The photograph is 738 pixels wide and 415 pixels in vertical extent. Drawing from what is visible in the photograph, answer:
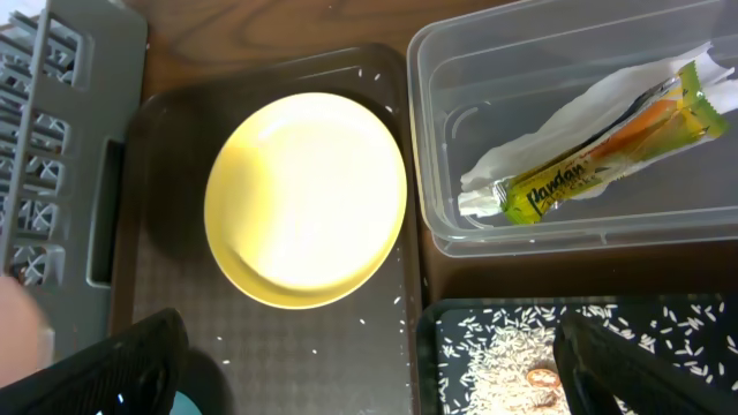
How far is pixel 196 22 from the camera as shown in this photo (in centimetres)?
42.1

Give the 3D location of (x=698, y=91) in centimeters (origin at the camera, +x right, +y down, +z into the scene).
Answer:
(19.8, -6.8, 22.1)

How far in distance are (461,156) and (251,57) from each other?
0.798 ft

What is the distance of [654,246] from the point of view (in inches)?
10.07

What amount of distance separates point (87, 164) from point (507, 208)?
38.3 centimetres

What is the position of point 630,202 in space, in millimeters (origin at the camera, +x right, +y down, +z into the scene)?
(188, -2, 264)

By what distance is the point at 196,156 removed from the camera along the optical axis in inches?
14.85

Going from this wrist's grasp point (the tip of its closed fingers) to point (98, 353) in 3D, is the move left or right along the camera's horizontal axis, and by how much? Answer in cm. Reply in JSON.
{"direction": "left", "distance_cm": 4.9}

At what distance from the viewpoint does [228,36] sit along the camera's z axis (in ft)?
1.321

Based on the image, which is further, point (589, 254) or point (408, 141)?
point (408, 141)

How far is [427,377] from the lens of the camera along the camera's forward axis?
27.6cm

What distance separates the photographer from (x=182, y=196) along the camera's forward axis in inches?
14.66

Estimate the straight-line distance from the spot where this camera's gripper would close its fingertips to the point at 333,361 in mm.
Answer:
225

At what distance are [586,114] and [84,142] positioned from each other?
435mm

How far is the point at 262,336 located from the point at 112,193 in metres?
0.218

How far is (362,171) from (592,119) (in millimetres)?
173

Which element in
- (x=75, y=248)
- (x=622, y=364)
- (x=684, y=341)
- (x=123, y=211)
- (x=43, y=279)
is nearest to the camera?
(x=622, y=364)

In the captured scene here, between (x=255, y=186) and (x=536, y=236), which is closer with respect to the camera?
(x=536, y=236)

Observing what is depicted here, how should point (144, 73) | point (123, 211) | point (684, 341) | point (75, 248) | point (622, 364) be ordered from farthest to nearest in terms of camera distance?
point (144, 73), point (123, 211), point (75, 248), point (684, 341), point (622, 364)

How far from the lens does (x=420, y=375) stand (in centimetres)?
27.7

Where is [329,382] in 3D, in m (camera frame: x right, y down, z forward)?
(-0.029, 0.141, 0.298)

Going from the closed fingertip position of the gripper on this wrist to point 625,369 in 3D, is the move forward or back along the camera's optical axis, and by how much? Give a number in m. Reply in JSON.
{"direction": "back", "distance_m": 0.025}

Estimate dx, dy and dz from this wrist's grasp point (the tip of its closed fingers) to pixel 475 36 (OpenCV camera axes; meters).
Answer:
(0.066, -0.136, 0.127)

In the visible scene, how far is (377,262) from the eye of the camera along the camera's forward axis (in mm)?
295

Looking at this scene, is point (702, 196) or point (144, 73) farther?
point (144, 73)

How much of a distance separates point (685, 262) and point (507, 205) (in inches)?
4.85

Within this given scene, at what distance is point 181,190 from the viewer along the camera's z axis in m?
0.374
